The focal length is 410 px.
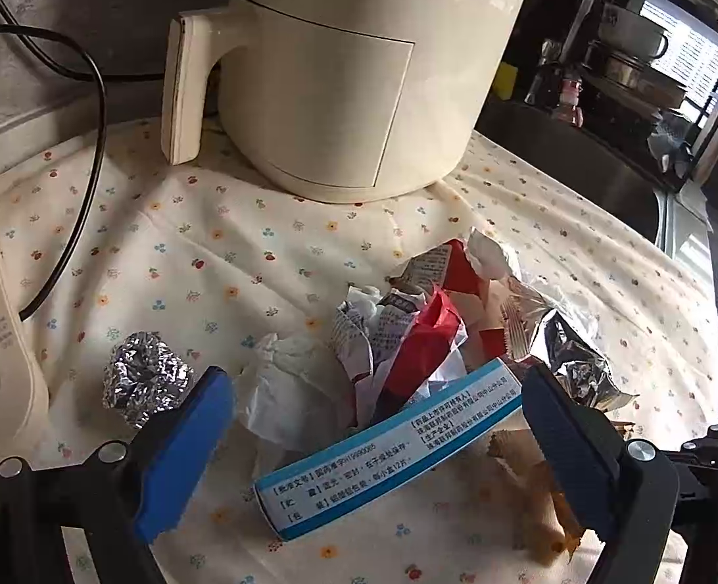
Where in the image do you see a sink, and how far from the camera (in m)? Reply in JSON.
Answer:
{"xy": [573, 148], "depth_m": 0.602}

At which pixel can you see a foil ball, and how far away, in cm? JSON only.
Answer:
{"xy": [149, 379], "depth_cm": 15.2}

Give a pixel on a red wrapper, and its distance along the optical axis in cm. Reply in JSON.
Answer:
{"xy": [429, 339], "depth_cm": 16.0}

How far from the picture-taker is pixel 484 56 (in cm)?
25.0

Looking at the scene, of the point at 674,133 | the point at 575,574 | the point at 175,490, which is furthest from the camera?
the point at 674,133

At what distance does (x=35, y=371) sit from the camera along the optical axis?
144 millimetres

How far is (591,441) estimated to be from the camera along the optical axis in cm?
7.4

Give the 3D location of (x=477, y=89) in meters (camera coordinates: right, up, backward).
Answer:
(0.093, 0.159, -0.280)

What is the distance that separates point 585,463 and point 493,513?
0.402 feet

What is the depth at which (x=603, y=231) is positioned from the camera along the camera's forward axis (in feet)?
1.174

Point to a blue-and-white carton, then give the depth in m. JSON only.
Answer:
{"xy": [382, 458], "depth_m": 0.123}

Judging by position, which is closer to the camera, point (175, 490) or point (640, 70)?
point (175, 490)

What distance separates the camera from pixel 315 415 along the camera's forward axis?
0.174 meters

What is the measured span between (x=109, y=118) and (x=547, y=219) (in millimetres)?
415

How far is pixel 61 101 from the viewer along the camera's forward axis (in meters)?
0.246

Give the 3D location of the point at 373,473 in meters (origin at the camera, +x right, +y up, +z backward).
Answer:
(0.004, -0.058, -0.120)

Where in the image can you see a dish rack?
[672, 37]

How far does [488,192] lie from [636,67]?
0.480 meters

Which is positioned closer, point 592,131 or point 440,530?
point 440,530

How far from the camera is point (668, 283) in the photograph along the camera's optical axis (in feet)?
1.071

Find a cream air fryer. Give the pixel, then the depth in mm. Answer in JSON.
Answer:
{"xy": [363, 37], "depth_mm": 195}

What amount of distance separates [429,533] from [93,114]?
0.388 meters

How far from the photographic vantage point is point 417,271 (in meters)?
0.253
